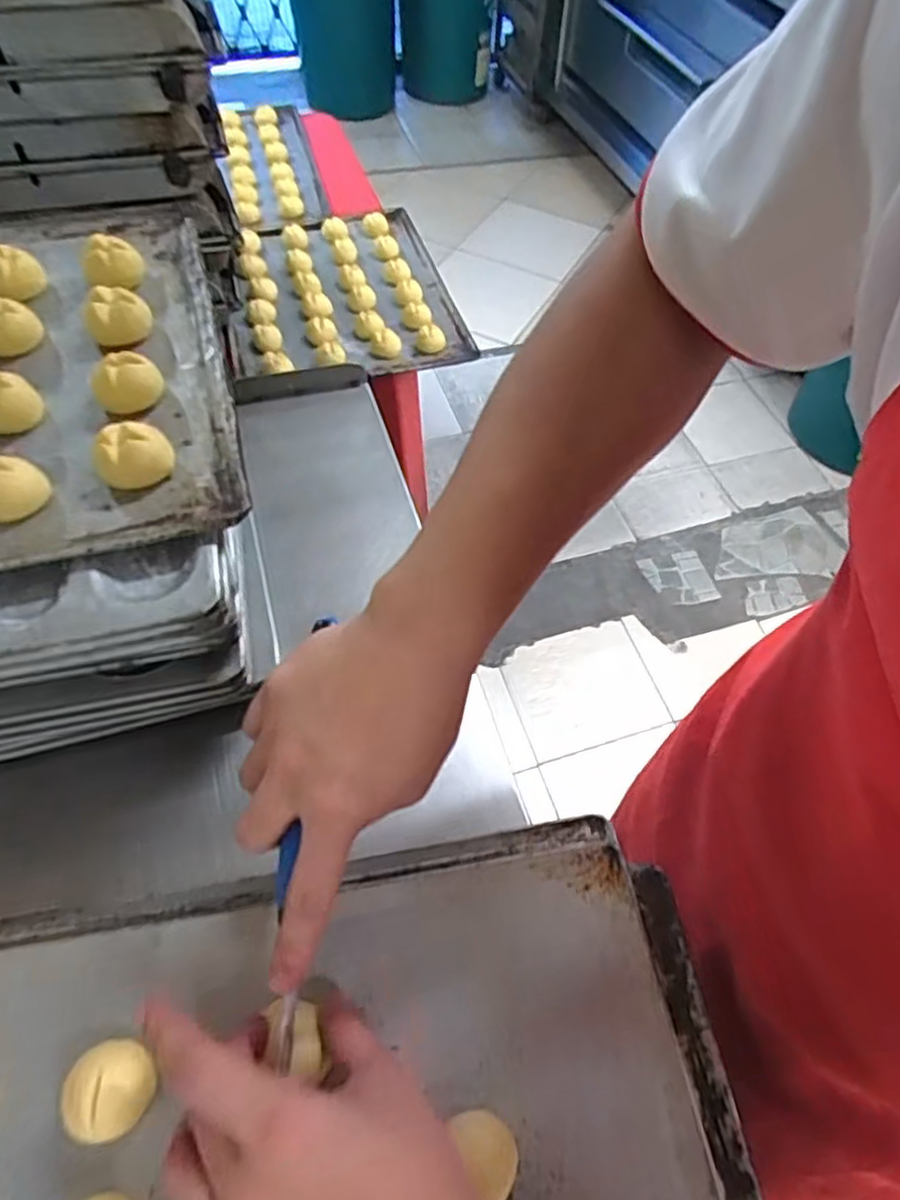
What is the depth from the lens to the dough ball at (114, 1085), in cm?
34.5
